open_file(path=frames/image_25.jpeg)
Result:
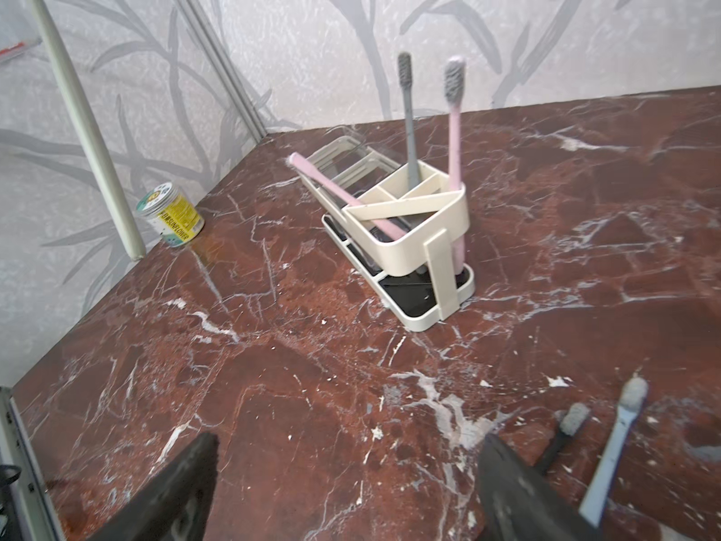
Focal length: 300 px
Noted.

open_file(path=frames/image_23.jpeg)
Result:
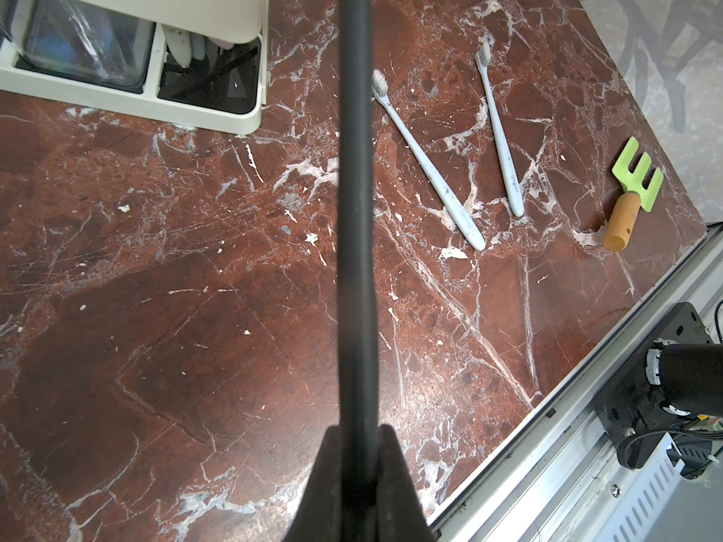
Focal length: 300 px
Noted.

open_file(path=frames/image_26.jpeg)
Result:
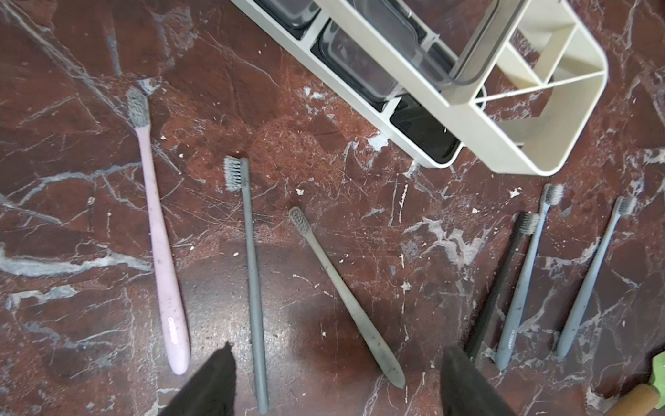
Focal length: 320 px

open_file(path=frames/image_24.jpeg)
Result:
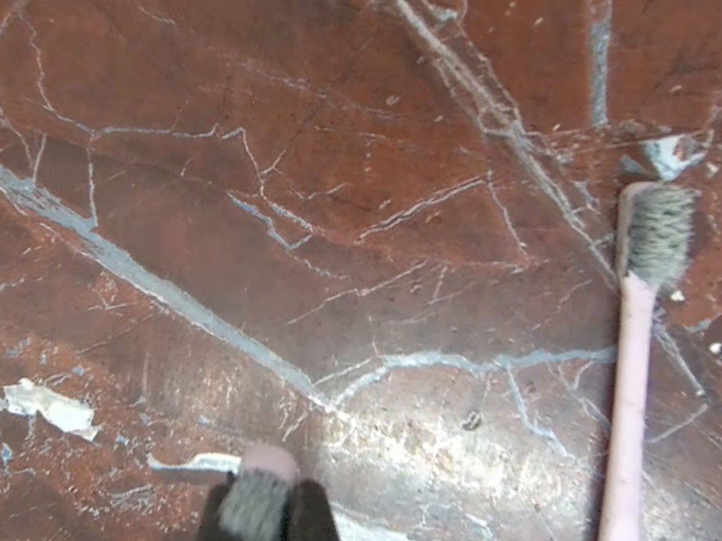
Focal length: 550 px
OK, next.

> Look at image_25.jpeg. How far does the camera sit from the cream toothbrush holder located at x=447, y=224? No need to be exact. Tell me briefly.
Approximately 23 centimeters.
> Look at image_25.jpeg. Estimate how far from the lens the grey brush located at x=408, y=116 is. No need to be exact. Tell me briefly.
Roughly 25 centimeters.
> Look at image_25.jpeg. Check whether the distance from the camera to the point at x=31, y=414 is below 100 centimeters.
Yes.
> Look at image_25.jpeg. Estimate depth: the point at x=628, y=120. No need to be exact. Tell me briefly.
Estimated at 39 centimeters.
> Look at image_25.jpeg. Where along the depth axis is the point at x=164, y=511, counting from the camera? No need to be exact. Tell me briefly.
7 centimeters or so.
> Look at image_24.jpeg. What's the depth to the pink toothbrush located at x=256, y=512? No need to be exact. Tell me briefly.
Maybe 9 centimeters.
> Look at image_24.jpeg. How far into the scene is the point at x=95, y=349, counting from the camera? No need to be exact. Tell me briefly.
Roughly 16 centimeters from the viewpoint.
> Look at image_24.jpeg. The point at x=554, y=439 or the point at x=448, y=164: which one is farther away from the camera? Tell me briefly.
The point at x=554, y=439.
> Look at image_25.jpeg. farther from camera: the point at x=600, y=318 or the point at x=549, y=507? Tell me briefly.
The point at x=600, y=318 is further.
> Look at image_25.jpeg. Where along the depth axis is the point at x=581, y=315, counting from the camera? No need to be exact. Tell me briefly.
26 centimeters.
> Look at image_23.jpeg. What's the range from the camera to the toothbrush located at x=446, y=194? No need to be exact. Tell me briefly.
Looks like 29 centimeters.
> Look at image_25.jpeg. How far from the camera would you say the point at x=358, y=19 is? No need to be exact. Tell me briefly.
It's roughly 52 centimeters from the lens.
